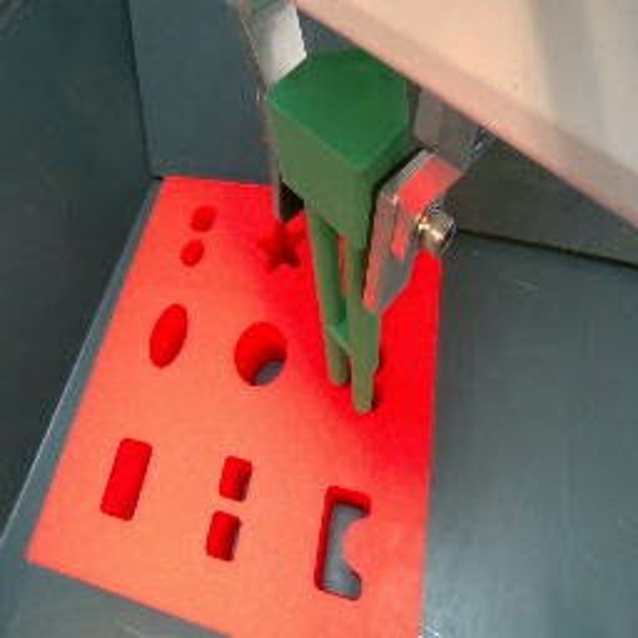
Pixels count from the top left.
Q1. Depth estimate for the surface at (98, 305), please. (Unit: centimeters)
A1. 35.2 cm.

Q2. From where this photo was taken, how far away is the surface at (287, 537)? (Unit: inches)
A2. Somewhere near 8.6 in.

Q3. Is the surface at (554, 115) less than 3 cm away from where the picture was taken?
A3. No.

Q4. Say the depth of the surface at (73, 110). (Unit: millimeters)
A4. It's roughly 325 mm from the lens.

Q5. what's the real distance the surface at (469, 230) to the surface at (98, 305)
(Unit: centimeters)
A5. Around 33.3 cm, point to point.

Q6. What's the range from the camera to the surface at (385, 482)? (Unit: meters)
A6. Approximately 0.224 m.

